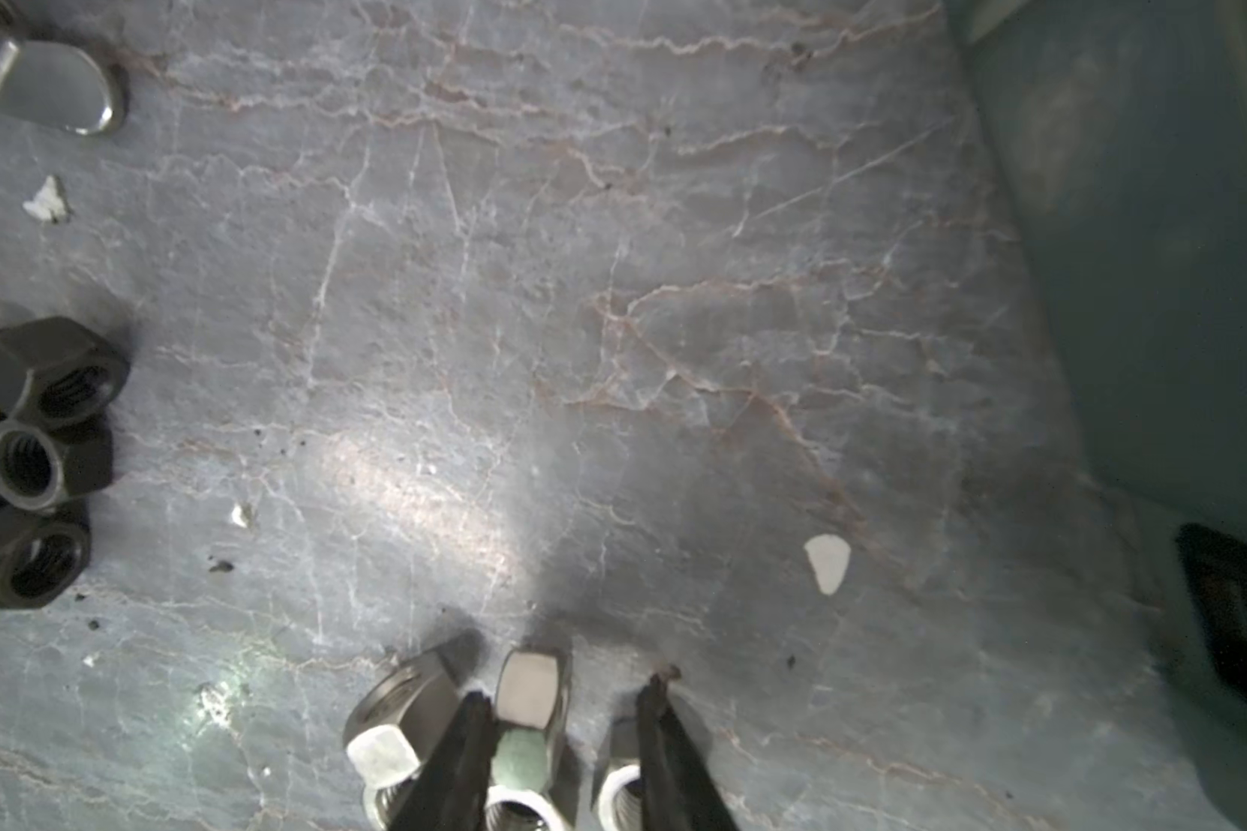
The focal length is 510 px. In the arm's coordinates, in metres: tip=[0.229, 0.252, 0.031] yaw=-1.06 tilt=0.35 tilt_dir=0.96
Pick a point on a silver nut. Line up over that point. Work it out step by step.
Silver nut: pixel (399, 720)
Going straight down, the gripper lands at: (564, 682)
Gap right in the image ≈ -0.032 m
Gap up in the image ≈ -0.004 m
Image right, in the arm's axes = (cos(yaw), sin(yaw)) = (cos(-1.06), sin(-1.06)) = (0.489, -0.872)
Image up, in the arm's axes = (-sin(yaw), cos(yaw)) = (0.872, 0.489)
Move = gap right · image right + gap up · image up = -0.032 · (0.489, -0.872) + (-0.004) · (0.872, 0.489) = (-0.019, 0.026) m
New position = tip + move = (0.229, 0.252) + (-0.019, 0.026) = (0.210, 0.278) m
Distance to move = √((-0.019)² + 0.026²) = 0.032 m
Lined up before the move (within 0.02 m)? 0.032 ≥ 0.02, so no
